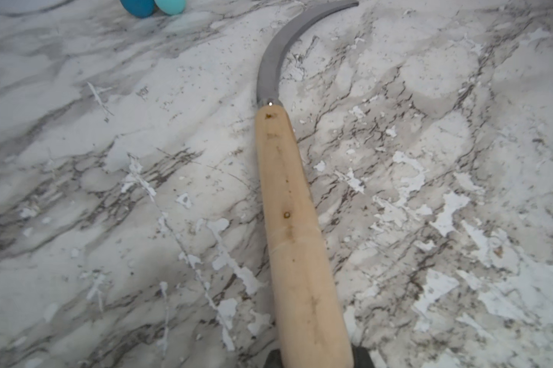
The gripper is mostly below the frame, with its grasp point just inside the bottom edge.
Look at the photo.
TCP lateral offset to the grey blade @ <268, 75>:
left: 2.7 centimeters
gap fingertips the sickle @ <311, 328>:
2.0 centimeters
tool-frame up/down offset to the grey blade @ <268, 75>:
up: 8.9 centimeters
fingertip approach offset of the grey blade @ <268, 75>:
12.8 centimeters
